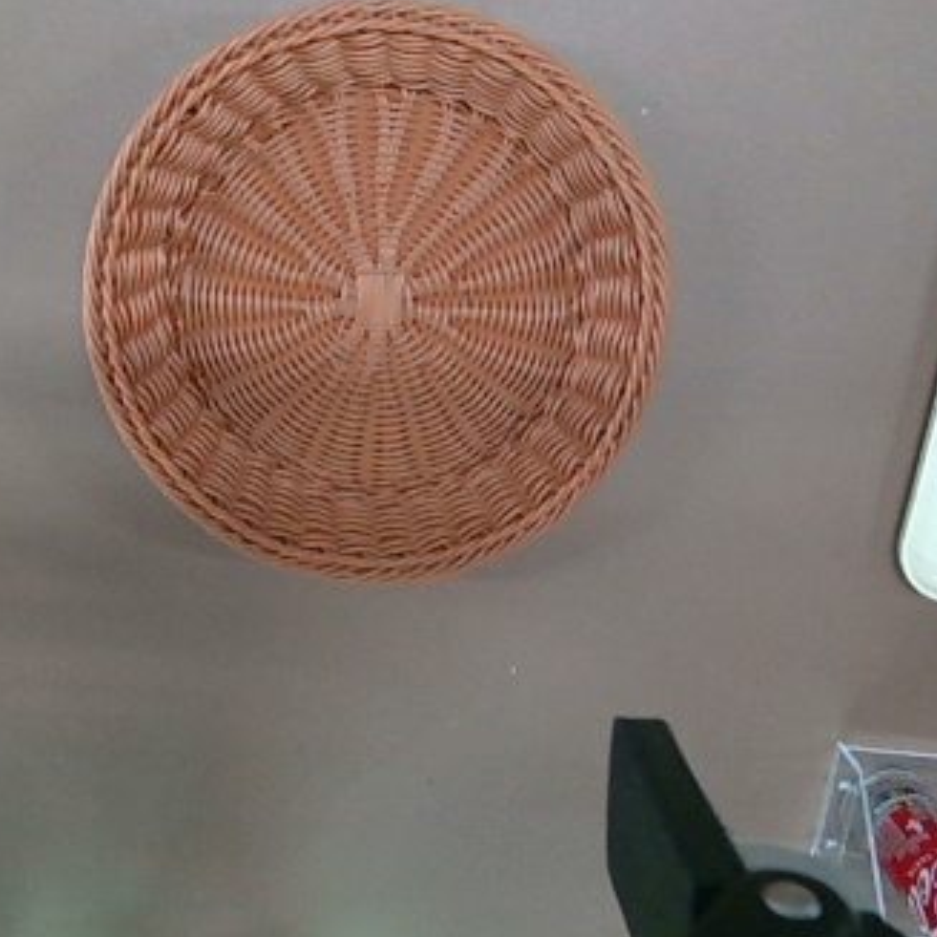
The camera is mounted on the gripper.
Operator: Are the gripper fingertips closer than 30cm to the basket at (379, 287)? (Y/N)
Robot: N.
